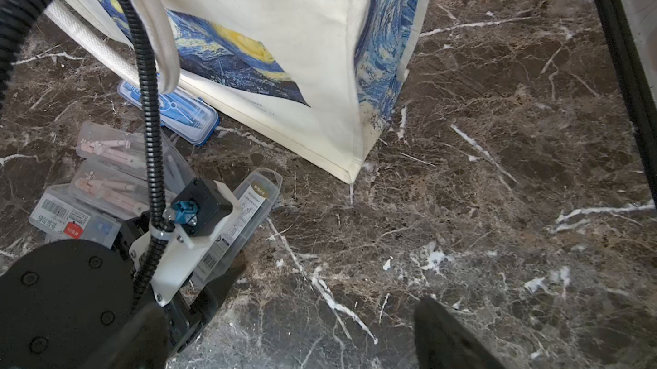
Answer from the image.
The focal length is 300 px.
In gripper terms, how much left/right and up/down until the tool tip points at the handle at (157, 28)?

left by 67 millimetres, then up by 68 millimetres

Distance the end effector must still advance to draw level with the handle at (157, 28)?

roughly 96 millimetres

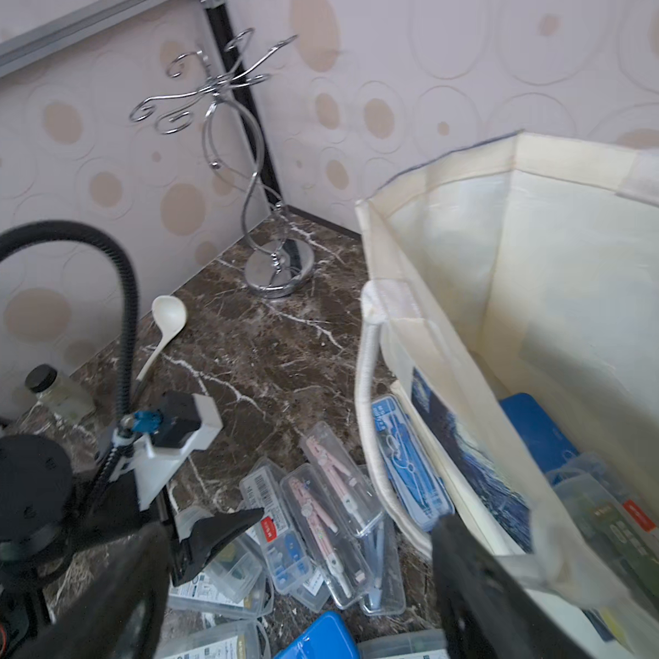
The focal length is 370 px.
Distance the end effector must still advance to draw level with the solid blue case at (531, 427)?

roughly 258 millimetres

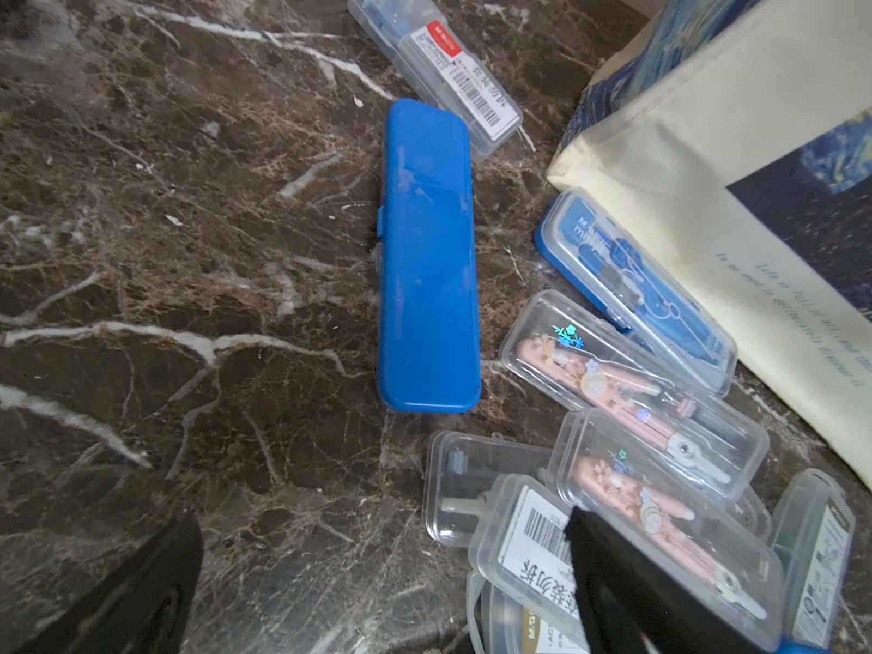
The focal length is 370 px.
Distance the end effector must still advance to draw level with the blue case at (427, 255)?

roughly 119 millimetres

